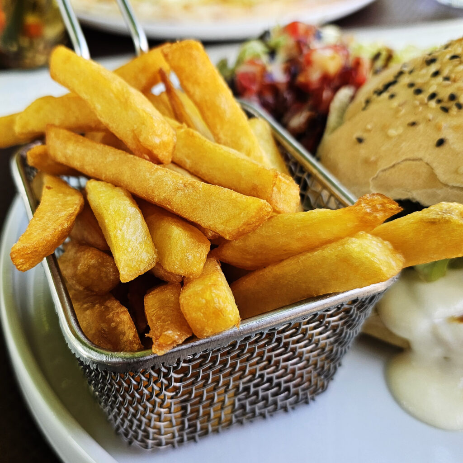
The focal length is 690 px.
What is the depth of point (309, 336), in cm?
22.9
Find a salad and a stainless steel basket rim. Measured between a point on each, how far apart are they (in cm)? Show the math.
Salad: pixel (303, 74), depth ≈ 36.1 cm
Stainless steel basket rim: pixel (183, 349), depth ≈ 19.5 cm
Difference in the image plane ≈ 12.7 cm
Depth difference = 36.1 - 19.5 = 16.6 cm
Distance = √(difference in the image plane² + depth difference²) = √(12.7² + 16.6²) = 20.9 cm
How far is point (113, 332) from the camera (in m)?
0.20
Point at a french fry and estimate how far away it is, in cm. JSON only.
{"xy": [161, 186], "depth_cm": 21.2}
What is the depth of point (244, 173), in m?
0.22
